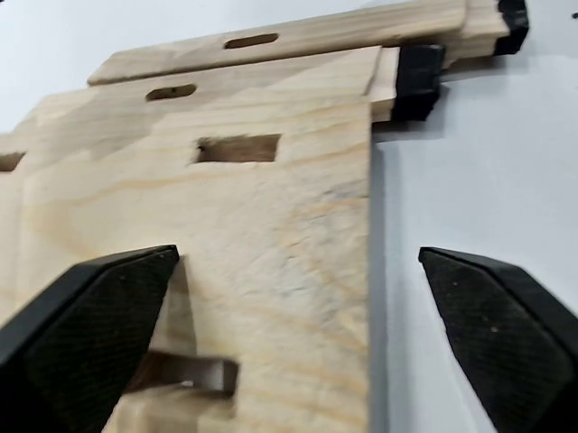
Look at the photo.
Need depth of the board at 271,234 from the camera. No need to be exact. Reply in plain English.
Maybe 4 inches.
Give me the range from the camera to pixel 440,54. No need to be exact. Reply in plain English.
Its depth is about 5 inches.
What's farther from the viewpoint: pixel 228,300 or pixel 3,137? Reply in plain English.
Looks like pixel 3,137.
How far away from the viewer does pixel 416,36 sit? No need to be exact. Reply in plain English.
Approximately 5 inches.
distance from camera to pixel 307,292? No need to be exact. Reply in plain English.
3 inches, roughly.
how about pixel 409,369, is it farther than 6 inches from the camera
no
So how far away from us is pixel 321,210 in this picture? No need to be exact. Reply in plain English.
Somewhere near 4 inches.
